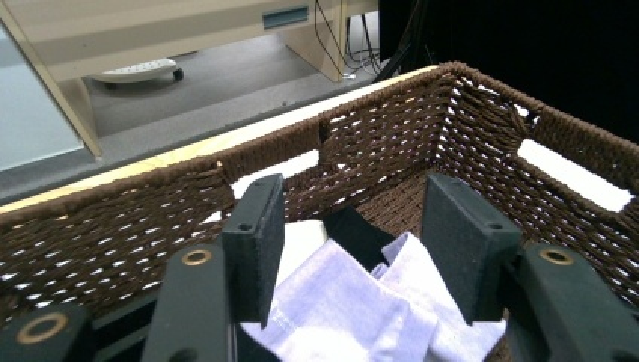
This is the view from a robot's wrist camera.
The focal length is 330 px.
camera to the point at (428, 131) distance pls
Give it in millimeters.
335 mm
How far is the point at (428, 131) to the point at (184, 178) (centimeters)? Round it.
24 cm
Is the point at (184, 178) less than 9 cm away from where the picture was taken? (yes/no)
no
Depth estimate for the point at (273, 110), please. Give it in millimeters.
1589 mm
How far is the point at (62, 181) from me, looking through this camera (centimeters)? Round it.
126 cm
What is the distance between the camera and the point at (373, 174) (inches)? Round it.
13 in
